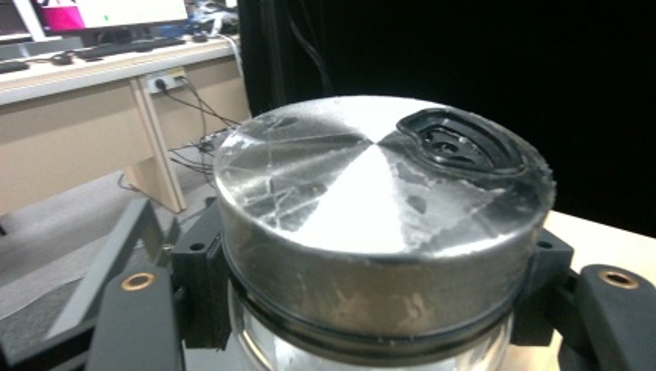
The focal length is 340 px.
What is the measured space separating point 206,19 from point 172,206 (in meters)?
0.98

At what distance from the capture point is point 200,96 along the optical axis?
1499mm

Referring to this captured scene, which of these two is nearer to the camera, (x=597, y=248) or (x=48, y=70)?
(x=597, y=248)

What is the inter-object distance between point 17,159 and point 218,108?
753 mm

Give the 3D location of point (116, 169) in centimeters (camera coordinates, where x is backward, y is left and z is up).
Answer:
(-134.3, 85.0, 6.8)

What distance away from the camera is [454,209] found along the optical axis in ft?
0.19

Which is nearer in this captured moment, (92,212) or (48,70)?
(48,70)

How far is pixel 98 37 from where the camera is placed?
151.6 cm

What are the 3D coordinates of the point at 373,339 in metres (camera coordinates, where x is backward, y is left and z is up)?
(-0.056, -0.008, -0.026)

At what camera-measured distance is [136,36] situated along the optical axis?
158.9cm

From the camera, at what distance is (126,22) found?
59.90 inches

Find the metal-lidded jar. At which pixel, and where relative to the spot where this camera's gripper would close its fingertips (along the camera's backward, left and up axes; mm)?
(379,224), offset (60, 1, 1)

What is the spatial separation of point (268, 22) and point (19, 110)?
860 millimetres

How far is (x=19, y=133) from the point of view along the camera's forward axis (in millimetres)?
1101

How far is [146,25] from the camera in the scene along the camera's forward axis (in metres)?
1.59

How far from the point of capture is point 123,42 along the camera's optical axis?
61.03 inches

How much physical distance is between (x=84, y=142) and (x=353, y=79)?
101.7 cm

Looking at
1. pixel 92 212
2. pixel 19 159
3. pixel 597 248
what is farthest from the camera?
pixel 92 212
